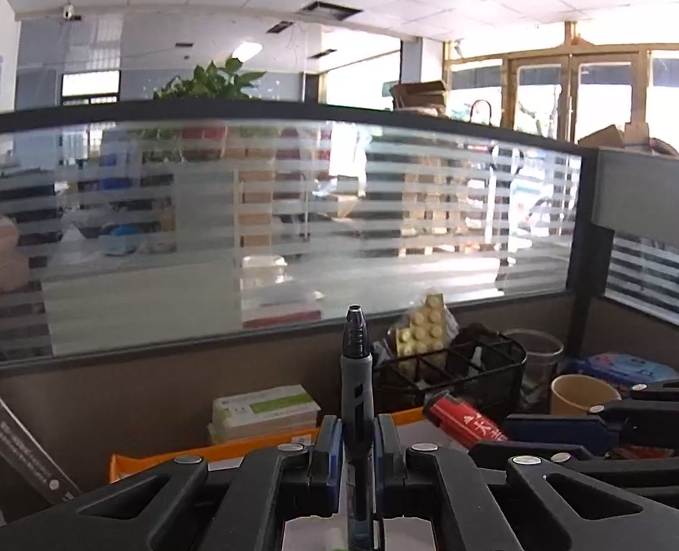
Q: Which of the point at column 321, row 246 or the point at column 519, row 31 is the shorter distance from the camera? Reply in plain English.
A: The point at column 321, row 246, I think.
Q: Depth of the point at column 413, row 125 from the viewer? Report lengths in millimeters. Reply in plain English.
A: The point at column 413, row 125 sits about 477 millimeters away.
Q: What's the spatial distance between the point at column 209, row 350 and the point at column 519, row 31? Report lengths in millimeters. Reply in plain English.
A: Roughly 5163 millimeters.
